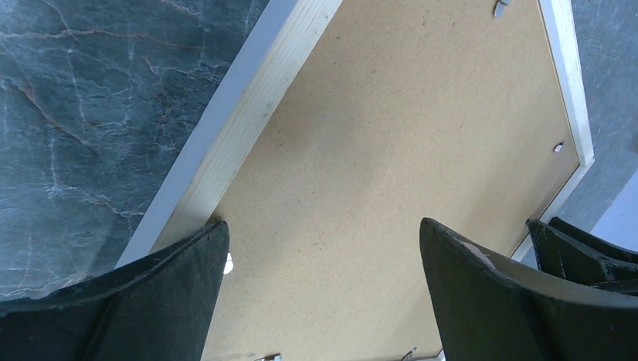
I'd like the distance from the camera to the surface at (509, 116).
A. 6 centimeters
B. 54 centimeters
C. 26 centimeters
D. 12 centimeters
C. 26 centimeters
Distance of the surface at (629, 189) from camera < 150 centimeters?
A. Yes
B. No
A. Yes
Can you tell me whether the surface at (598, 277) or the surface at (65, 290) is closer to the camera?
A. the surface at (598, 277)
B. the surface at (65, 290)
B. the surface at (65, 290)
